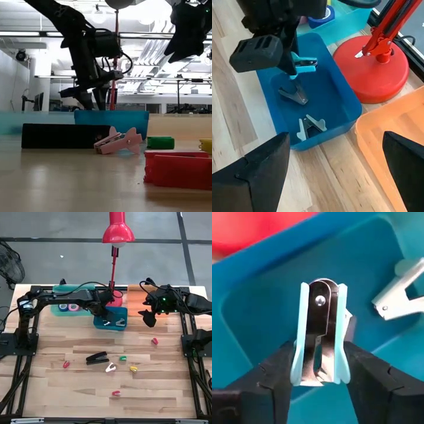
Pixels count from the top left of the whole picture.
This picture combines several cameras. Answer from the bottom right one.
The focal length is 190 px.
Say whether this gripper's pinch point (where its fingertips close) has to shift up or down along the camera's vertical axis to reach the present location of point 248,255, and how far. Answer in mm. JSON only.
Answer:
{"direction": "up", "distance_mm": 51}

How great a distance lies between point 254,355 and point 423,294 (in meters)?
0.156

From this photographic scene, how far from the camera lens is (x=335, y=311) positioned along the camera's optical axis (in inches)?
3.69

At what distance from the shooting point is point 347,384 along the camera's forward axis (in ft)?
0.310

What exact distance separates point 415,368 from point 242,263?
0.466ft

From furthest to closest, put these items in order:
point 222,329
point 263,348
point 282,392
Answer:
point 263,348, point 222,329, point 282,392

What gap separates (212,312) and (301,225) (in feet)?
0.267

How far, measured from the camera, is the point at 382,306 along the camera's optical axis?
0.169 metres

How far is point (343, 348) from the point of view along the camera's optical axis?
9.5 centimetres

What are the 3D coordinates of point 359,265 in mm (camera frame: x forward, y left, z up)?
(169, -35, 45)

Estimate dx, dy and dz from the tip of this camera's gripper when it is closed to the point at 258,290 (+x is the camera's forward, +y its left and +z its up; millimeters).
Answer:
(37, 47, 42)

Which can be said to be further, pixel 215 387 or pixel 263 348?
pixel 263 348

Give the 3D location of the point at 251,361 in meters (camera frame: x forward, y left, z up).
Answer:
(0.153, 0.055, -0.036)

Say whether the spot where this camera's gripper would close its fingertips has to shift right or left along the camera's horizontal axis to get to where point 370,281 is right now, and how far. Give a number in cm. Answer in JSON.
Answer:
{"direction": "right", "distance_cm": 4.6}

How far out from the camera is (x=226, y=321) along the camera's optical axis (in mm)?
142

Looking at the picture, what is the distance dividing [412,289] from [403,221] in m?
0.060

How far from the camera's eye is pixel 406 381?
0.213ft

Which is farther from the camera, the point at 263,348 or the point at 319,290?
the point at 263,348

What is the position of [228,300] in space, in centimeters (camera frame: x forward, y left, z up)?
(14.0, 6.9, 1.3)

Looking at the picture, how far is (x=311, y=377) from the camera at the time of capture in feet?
0.319

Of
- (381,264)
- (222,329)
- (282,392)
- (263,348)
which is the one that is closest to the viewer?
(282,392)

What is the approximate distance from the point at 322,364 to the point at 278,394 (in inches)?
1.35

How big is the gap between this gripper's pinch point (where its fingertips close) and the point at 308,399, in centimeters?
7.5

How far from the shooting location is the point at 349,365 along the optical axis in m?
0.091

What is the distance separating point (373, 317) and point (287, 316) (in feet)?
0.261

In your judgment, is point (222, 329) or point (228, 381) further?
point (222, 329)

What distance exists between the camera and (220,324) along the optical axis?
0.136 metres
